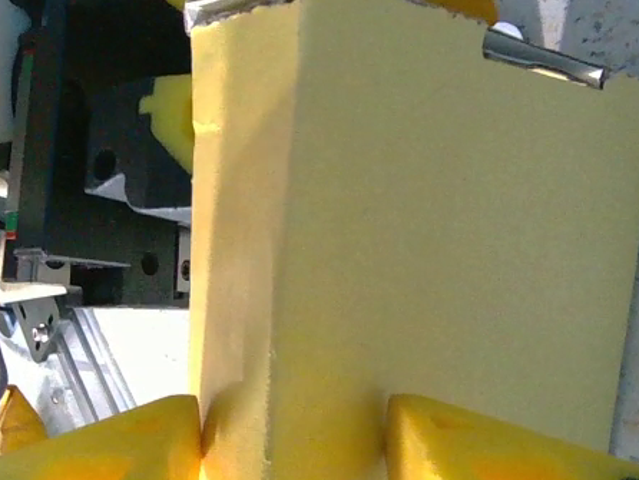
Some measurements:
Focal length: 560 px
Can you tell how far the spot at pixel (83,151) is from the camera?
11.3 cm

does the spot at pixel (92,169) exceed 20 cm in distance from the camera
nope

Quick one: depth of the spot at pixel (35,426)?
42.9 cm

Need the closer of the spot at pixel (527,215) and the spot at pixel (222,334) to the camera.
the spot at pixel (222,334)

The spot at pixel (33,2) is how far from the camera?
12.0 cm

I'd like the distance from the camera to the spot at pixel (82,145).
11.3 cm

